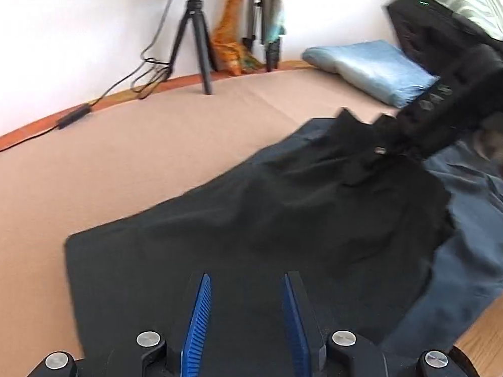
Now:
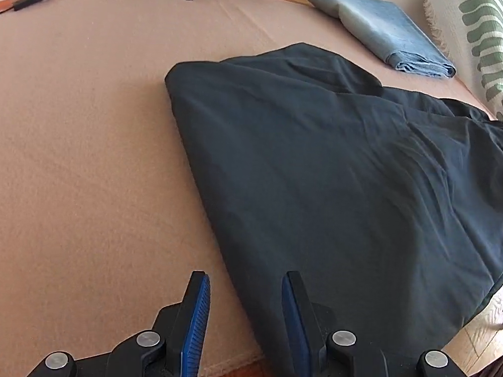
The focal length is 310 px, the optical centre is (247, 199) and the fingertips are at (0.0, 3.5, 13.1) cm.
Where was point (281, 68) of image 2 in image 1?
[302, 149]
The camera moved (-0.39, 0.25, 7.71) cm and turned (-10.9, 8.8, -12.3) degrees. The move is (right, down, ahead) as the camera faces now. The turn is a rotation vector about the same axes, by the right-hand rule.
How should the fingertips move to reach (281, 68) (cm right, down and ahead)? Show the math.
In image 1: (302, 149)
Lens distortion: too large to triangulate
Depth by eye ~ 26.2 cm
Right of the camera ~ 3.1 cm
Down from the camera ~ -11.8 cm
From the fingertips = (right, down, depth) - fingertips = (3.1, -11.8, 26.2) - (0.0, 3.5, 13.1) = (3.1, -15.3, 13.1) cm
Between the fingers? no
